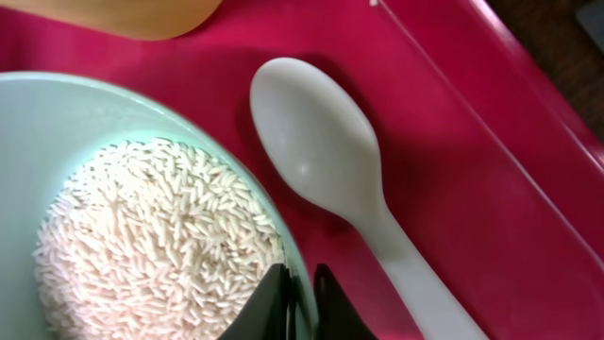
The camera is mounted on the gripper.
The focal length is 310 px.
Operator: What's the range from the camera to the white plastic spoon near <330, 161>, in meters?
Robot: 0.098 m.
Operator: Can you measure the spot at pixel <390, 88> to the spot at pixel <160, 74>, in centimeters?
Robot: That's roughly 8.0 cm.
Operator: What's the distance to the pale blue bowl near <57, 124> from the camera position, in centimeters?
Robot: That's 9.9 cm.
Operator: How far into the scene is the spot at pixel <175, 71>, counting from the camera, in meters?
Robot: Its depth is about 0.107 m.
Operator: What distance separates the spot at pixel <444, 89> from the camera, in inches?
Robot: Its depth is about 4.0 in.
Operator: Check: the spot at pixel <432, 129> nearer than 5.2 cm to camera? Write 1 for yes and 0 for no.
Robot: 0
